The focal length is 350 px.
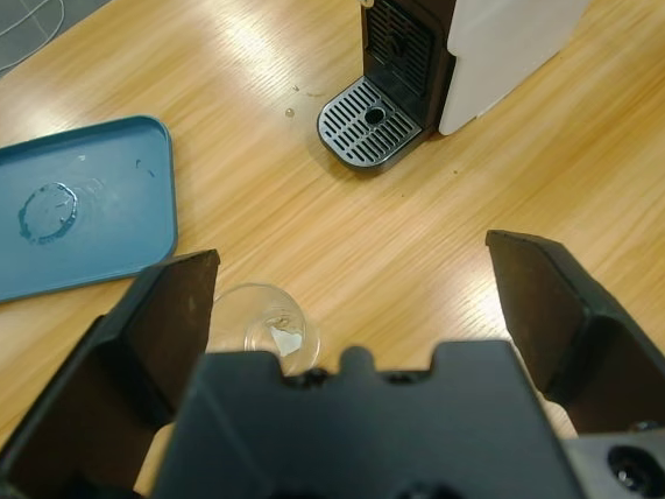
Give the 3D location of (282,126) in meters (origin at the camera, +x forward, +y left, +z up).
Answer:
(0.371, 0.051, 0.126)

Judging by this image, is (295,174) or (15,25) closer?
(295,174)

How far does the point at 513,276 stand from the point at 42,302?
40.7cm

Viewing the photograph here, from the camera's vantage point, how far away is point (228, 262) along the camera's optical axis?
331 millimetres

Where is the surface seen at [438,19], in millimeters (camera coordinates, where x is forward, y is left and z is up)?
(228, -68, 147)

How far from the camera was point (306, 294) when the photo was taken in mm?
312

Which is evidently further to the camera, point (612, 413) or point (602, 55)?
point (602, 55)

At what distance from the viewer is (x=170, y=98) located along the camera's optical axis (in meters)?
0.397

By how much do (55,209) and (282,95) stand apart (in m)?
0.259

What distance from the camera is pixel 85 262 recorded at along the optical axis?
34.4cm

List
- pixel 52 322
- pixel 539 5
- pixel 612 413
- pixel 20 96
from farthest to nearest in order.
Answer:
1. pixel 20 96
2. pixel 52 322
3. pixel 539 5
4. pixel 612 413

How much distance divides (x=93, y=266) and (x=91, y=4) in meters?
1.853

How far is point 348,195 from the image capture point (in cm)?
33.9

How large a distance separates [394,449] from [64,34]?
0.593m

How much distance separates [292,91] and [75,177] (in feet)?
0.796

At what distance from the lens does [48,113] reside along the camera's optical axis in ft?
1.340

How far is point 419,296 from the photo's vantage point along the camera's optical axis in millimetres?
299

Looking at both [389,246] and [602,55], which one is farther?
[602,55]

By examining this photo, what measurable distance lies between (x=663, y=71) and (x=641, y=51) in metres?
0.031

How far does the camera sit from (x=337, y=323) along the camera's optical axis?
30.1 cm

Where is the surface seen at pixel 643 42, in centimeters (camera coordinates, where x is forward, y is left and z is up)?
(35.5, -33.2, 22.2)

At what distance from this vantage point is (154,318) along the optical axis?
0.276ft

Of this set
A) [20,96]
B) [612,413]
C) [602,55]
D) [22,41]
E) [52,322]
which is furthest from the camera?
[22,41]
